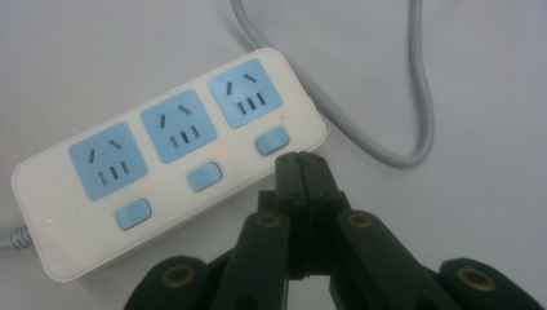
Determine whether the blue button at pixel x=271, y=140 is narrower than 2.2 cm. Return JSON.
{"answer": true}
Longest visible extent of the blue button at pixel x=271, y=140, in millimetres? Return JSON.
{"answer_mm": 19}
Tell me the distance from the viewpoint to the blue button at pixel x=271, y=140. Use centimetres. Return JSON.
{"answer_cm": 15.8}
